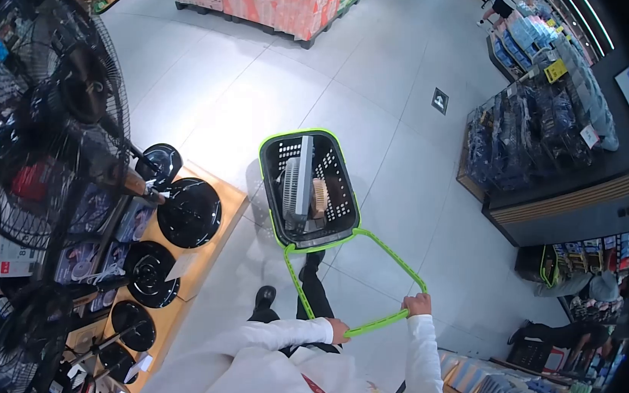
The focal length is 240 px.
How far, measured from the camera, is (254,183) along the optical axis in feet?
4.500

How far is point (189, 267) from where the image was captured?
38.31 inches

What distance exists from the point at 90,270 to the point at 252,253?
2.926 ft

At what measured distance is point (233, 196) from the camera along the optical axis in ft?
3.634

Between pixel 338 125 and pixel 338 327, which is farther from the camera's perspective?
pixel 338 125

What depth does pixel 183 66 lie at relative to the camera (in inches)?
54.32

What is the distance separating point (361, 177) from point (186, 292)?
1232mm

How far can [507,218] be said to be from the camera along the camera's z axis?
152.2 centimetres

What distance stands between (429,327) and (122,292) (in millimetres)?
1409

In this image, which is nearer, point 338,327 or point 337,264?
point 338,327

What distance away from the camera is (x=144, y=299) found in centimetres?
101.8

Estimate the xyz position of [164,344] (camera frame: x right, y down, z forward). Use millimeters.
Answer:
(-776, 781, 859)

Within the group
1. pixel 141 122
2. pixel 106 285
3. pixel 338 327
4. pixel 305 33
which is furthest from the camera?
pixel 305 33

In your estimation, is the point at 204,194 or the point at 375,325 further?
the point at 204,194

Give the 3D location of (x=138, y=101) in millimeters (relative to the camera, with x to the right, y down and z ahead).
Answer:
(-1277, -719, 1262)

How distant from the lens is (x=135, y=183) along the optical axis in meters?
0.491

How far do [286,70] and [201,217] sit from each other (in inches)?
46.64

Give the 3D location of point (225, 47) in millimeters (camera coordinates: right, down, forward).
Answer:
(-687, -1206, 1493)

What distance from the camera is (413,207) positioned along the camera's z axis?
149.3 cm

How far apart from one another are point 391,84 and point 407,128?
43.0 cm

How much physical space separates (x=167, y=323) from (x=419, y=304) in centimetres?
117.0

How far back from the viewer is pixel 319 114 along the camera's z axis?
5.006 feet

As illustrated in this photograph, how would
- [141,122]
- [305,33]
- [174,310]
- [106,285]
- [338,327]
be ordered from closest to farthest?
[338,327]
[106,285]
[174,310]
[141,122]
[305,33]
